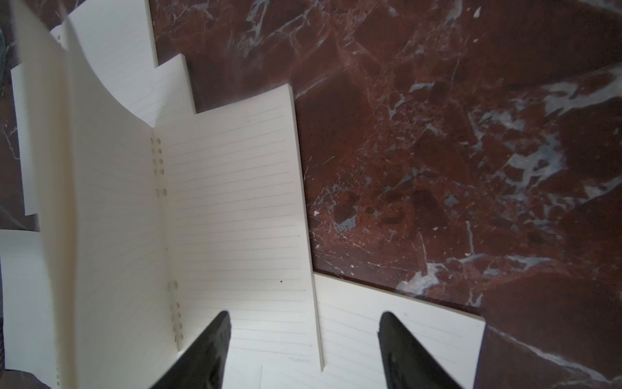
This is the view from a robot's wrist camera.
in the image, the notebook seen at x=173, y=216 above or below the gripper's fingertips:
above
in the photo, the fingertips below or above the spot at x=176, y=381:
above
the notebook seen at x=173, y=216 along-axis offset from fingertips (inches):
5.0
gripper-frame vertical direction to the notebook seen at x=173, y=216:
down
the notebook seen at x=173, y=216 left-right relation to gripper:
left
